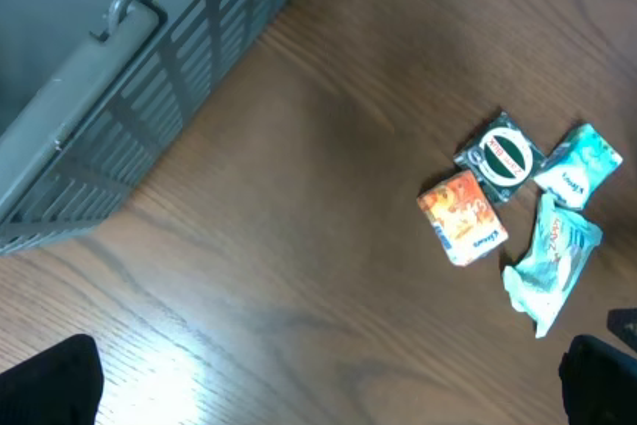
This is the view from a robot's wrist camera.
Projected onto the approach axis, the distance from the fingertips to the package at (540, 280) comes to 0.291 m.
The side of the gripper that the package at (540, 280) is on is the right.
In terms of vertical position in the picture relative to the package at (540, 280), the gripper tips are further down.
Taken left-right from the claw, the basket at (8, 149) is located 0.098 m to the left.
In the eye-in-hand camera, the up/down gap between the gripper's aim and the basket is 0.020 m up.
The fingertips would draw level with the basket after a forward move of 0.066 m.
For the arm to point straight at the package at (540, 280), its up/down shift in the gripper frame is 0.193 m down.
